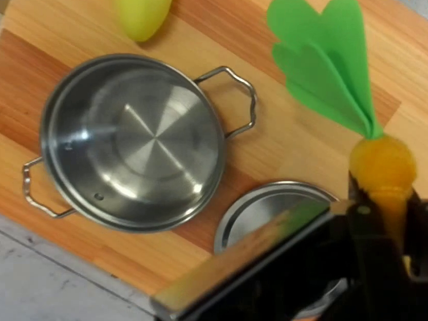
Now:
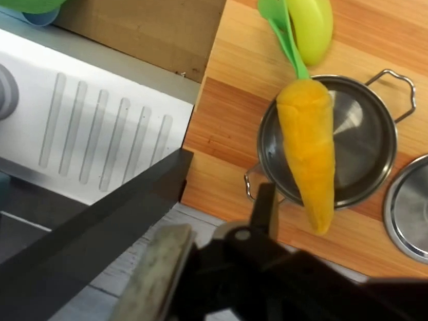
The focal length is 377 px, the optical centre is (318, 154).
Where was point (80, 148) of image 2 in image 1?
out of view
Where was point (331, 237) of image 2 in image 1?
[148, 263]
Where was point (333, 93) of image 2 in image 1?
[162, 84]
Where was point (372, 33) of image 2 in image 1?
[226, 20]
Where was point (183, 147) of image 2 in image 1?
out of view
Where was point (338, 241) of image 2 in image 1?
[153, 269]
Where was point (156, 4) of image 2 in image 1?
out of view
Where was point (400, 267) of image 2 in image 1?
hidden
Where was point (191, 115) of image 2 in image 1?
out of view
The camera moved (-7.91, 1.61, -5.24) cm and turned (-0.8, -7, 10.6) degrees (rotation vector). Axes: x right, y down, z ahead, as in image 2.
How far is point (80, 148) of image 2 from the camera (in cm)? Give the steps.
Same point in image 1: out of view, so can't triangulate
Estimated depth ≈ 31.8 cm
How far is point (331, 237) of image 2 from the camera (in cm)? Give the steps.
Same point in image 1: (148, 263)
Lens distortion: small
Without the rotation = (148, 263) rotated by (0.8, 7, -10.6) degrees = (222, 277)
Disparity in x = 222 - 331 = -109 px
Pixels from centre = 222 - 318 = -96 px
Depth = (focal length × move right - pixels from centre × move ahead) / disparity = (377 × (-7.91) - (-96) × (-5.24)) / (-109) = (-2982.07 - 503.04) / (-109) = -3485.11 / (-109) = 32.0 cm
